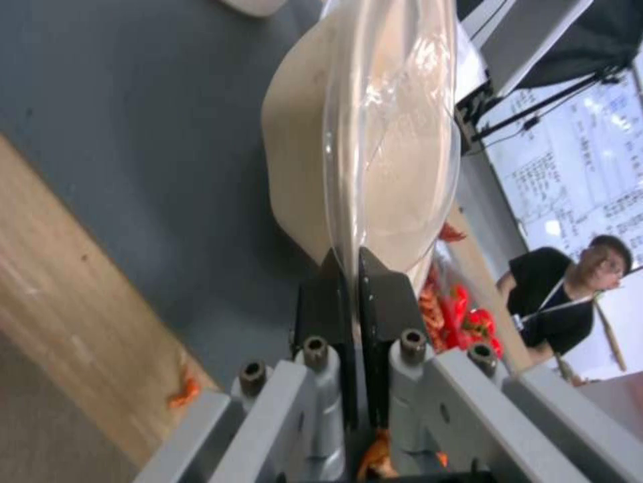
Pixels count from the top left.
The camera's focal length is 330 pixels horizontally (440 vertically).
How far does the camera sit from the spot at pixel 25,234? I need it in mm. Return JSON.

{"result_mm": 97}

Estimate the extra distance from the camera to the spot at pixel 163,428 compared with the spot at pixel 432,420. I need it in mm. Return JSON.

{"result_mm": 26}

How much distance separates the camera from the spot at pixel 593,145? I need it in mm. Return JSON.

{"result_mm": 2212}

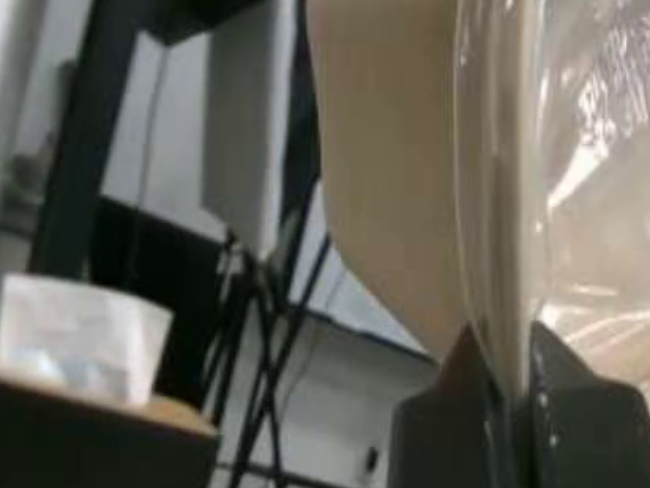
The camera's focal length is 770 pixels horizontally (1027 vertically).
How far does the camera sit from the spot at pixel 33,365? I need it in mm. Return JSON.

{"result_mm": 641}

Estimate the extra distance from the camera to the spot at pixel 335,345 compared with the spot at pixel 54,68. I need it in mm. Return JSON.

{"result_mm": 459}

How much distance separates the camera from the spot at pixel 445,326? I need it in mm. Return JSON.

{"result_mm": 153}

